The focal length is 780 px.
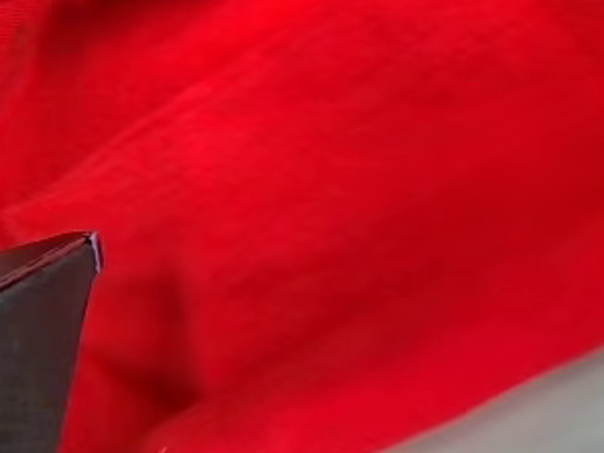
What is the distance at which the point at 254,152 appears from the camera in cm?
11.2

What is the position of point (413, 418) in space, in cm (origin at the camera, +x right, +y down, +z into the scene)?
(1.4, 2.4, 9.9)

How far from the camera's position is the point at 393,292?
102 millimetres

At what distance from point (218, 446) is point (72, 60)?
0.08 m

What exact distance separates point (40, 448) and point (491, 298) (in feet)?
0.18

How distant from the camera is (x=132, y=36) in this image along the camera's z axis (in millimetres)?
134

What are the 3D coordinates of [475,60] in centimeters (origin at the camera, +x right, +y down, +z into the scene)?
(2.3, -2.2, 10.2)

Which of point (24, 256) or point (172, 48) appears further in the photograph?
point (172, 48)

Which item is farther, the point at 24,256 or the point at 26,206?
the point at 26,206

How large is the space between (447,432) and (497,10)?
0.186 ft

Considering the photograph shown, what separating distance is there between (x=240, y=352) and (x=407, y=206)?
3.0cm

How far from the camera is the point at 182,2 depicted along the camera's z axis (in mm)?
130

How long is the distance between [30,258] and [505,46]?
2.51 inches

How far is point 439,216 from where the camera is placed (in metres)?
0.10

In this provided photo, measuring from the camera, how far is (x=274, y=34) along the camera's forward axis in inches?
4.63

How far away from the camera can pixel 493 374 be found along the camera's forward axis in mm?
96

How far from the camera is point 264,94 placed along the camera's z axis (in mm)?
113

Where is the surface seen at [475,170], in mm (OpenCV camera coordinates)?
(23, -7, 101)

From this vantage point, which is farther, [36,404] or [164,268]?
[164,268]

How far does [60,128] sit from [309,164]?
0.171ft

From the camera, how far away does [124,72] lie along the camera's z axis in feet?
0.43
